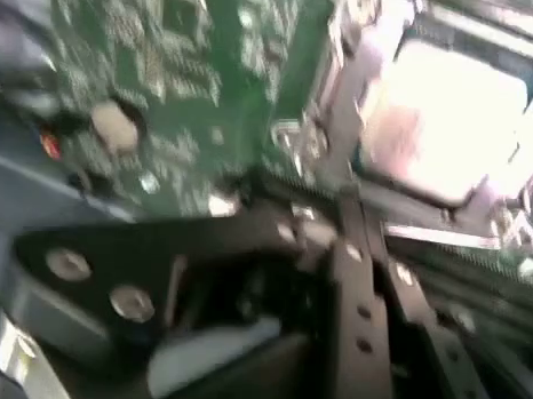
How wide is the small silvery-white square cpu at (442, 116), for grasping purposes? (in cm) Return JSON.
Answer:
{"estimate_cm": 4.8}
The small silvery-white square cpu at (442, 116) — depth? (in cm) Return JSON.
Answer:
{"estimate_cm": 13.7}
